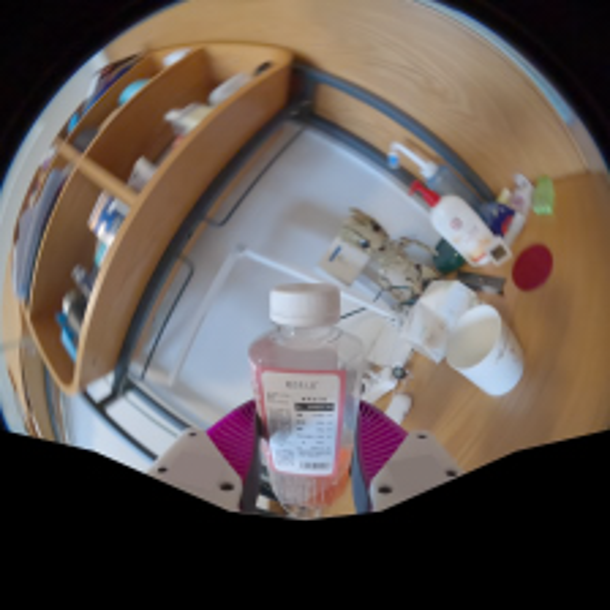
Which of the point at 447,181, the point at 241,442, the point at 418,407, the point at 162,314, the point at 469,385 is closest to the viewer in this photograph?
the point at 241,442

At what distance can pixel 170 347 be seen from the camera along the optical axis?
0.518m

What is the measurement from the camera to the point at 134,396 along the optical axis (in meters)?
0.489

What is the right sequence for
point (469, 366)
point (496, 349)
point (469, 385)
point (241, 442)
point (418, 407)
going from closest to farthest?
point (241, 442)
point (496, 349)
point (469, 366)
point (469, 385)
point (418, 407)

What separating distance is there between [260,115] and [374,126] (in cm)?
25.9

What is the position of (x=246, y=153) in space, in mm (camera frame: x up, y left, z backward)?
(289, 114, -382)

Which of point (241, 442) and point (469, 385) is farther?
point (469, 385)

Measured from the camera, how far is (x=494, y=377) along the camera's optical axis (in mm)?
171

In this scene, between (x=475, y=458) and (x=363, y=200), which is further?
(x=363, y=200)

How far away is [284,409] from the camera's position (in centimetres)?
10.9

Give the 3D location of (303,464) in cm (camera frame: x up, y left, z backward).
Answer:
(-9.4, 0.1, -11.7)

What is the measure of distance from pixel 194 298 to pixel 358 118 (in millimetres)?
572

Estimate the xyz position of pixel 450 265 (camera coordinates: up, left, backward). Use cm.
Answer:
(7.9, -29.6, -41.7)

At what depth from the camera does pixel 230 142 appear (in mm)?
336

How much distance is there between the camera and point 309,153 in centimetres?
51.7

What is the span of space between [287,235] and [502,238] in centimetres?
44.9

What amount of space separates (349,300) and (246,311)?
23.4cm

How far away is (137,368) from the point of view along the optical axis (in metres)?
0.513

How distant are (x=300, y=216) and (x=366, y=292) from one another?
0.755ft

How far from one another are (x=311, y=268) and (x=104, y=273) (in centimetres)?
41.8

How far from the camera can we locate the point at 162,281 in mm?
391

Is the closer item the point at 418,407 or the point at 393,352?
the point at 418,407

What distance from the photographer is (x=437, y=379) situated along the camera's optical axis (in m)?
0.314
